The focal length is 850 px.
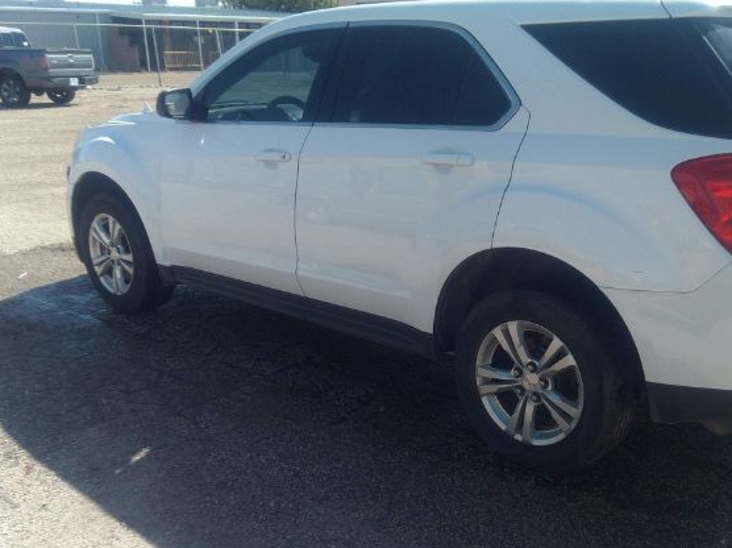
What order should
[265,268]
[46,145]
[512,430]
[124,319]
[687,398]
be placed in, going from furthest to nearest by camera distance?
[46,145], [124,319], [265,268], [512,430], [687,398]

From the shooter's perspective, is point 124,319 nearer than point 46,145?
Yes

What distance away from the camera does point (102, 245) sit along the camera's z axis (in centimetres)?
597

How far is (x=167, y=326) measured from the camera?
18.8 feet

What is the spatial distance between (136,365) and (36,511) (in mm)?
1606

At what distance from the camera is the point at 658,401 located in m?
3.15

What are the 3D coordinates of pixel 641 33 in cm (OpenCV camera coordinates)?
(106, -92, 325)

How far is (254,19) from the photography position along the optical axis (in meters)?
42.7

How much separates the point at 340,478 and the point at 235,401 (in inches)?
40.9

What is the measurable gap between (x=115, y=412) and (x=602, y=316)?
2540mm

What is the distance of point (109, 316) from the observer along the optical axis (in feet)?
19.5

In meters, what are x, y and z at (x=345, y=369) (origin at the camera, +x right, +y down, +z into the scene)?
(-0.12, 0.56, 4.91)

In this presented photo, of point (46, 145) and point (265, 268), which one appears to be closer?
point (265, 268)

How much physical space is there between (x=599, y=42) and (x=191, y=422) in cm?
262

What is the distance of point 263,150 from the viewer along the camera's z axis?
4572 mm

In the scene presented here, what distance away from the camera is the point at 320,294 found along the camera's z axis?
4434mm

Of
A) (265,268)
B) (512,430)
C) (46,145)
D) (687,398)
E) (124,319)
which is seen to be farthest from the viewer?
(46,145)

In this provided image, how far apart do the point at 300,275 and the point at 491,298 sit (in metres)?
1.24

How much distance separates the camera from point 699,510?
333 cm

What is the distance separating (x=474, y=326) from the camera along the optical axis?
369 centimetres

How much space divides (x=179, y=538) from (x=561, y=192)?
1999 millimetres

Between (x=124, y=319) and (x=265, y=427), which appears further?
(x=124, y=319)

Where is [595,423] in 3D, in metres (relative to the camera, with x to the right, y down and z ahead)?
(0.92, 0.60, 3.31)
